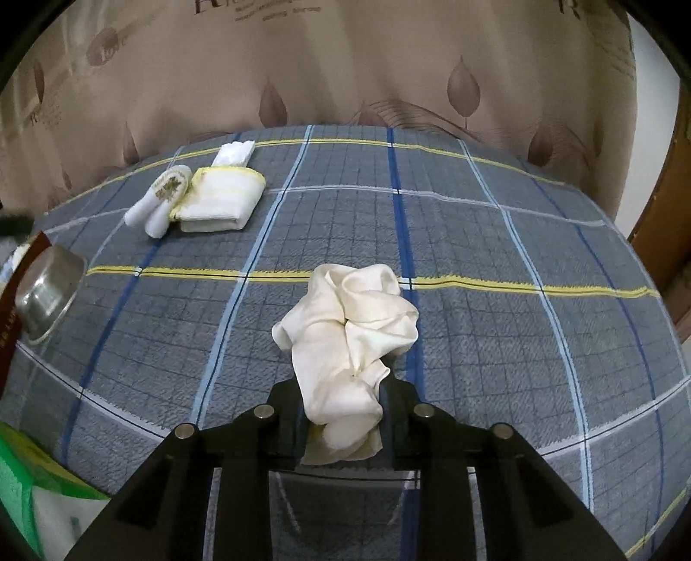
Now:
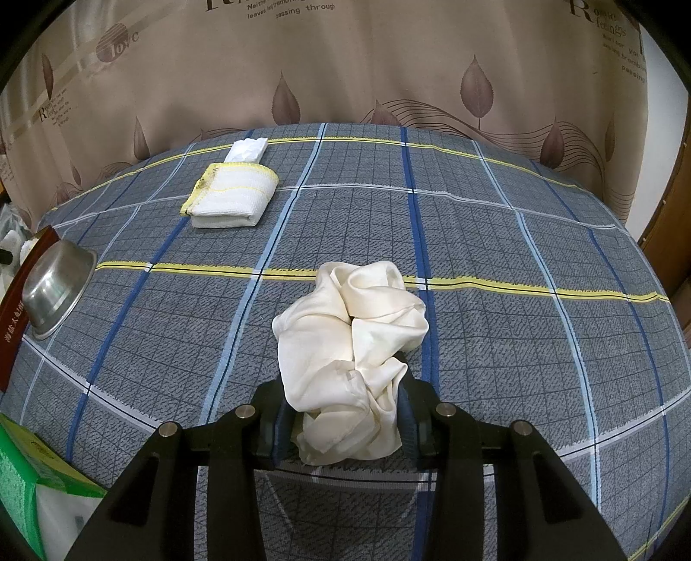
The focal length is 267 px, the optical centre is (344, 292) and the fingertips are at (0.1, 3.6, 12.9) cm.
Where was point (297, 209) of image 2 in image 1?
[283, 212]
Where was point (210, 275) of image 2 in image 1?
[198, 279]
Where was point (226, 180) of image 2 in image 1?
[214, 184]
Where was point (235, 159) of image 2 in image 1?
[222, 162]
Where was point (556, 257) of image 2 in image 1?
[542, 254]
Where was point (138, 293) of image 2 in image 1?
[128, 297]
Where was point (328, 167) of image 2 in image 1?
[314, 169]
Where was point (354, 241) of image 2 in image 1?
[338, 242]
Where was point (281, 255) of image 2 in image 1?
[267, 258]
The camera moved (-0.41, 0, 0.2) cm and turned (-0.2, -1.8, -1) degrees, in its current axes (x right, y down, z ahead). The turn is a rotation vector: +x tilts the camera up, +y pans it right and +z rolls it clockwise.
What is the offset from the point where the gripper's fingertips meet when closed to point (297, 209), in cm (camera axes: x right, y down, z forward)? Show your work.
Match in image 1: (283, 212)
Lens distortion: small
Corrected for the turn = (283, 212) rotated by (0.2, 1.8, 1) degrees = (293, 211)
Shift in x = 293 − 297 = -4 px, too small to triangulate
Estimated depth ≈ 20.9 cm
Right of the camera ≈ -3.8 cm
Down from the camera ≈ -6.8 cm
From the fingertips = (right, down, depth) − fingertips = (-3.8, -6.8, 20.9) − (0.1, 3.6, 12.9) = (-3.9, -10.4, 8.0) cm
Between the fingers? no
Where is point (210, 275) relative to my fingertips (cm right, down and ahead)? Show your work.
Match in image 1: (198, 279)
Lens distortion: too large to triangulate
Estimated depth ≈ 16.6 cm
Right of the camera ≈ -9.1 cm
Down from the camera ≈ -1.1 cm
From the fingertips = (right, down, depth) − fingertips = (-9.1, -1.1, 16.6) − (0.1, 3.6, 12.9) = (-9.2, -4.7, 3.7) cm
Between the fingers? no
